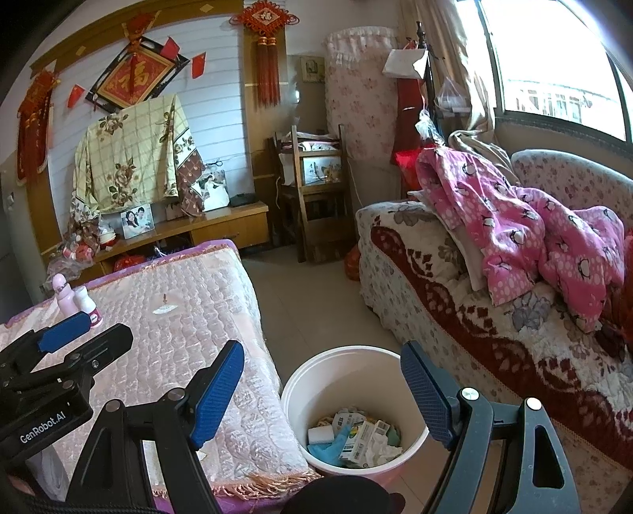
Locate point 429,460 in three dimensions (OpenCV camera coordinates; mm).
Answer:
(330, 536, 527)

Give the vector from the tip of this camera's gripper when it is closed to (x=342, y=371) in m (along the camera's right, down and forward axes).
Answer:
(0.049, 0.160, 0.372)

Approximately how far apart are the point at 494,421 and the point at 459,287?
1.988 ft

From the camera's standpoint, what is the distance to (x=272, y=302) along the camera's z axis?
1306mm

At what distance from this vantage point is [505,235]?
1.551 feet

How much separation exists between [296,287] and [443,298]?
3.123ft

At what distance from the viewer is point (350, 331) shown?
1065 millimetres

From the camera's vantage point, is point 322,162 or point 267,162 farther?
point 267,162

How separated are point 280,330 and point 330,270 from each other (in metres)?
0.596

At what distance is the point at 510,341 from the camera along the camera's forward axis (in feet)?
1.342

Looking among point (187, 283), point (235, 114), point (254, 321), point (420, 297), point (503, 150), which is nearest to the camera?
point (254, 321)

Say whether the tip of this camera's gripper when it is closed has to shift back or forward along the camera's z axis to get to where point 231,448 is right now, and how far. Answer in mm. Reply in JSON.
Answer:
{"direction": "forward", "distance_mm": 98}

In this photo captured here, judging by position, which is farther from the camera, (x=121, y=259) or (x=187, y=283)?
(x=121, y=259)

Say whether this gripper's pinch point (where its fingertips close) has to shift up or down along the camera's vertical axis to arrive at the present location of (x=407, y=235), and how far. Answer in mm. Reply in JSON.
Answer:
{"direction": "up", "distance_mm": 178}

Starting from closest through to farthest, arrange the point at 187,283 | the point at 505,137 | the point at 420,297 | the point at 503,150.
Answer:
1. the point at 187,283
2. the point at 420,297
3. the point at 503,150
4. the point at 505,137

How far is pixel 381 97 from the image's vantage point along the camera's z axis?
1.272 m

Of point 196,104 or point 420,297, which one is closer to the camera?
point 420,297

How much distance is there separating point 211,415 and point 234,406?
255mm

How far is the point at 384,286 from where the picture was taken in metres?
0.928

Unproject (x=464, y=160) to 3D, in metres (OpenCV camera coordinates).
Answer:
(0.457, -0.376, 0.597)

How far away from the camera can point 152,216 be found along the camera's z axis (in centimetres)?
148.8

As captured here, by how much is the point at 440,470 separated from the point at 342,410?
1.249 ft

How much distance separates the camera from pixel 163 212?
151.8cm

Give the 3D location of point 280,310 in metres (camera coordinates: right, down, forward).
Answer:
(-0.197, 0.156, 1.238)

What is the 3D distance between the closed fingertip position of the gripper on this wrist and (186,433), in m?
0.085

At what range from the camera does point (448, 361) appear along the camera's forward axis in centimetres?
62.5

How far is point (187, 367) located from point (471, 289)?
0.660m
